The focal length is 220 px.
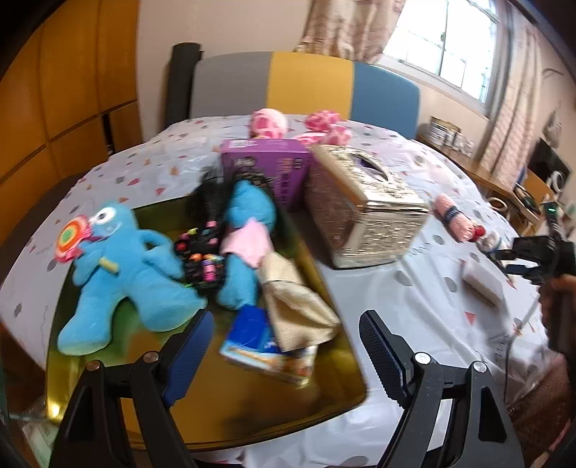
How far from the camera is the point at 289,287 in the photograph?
0.564 ft

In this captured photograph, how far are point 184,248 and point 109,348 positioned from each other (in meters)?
0.14

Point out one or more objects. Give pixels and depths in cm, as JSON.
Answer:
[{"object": "beige cloth", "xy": [295, 302], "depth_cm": 15.8}, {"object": "purple box", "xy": [270, 173], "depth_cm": 28.6}, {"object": "lollipop", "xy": [108, 264], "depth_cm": 15.8}, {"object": "gold tray", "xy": [252, 403], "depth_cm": 15.1}, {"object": "gold tissue box", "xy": [364, 209], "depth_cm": 20.5}, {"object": "blue packet", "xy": [252, 342], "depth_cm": 16.6}]

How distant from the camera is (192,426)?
0.13 m

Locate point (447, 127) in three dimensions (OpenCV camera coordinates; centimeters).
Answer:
(101.4, -77.8, 94.4)

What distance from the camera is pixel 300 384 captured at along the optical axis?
0.518 ft

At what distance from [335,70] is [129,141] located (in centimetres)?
120.7

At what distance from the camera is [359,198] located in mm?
209

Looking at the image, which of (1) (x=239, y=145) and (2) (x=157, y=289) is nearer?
(2) (x=157, y=289)

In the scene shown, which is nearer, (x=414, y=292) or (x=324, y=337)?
(x=324, y=337)

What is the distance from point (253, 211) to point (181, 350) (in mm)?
186

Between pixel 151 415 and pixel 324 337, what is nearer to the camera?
pixel 151 415

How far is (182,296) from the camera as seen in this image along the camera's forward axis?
175 mm

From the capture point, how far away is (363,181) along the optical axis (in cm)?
22.3

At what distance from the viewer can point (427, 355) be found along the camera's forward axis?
0.07 meters

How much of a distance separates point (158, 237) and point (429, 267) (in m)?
0.37

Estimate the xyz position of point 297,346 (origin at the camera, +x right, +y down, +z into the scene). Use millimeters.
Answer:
(9, 72, 156)

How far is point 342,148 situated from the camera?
0.960ft
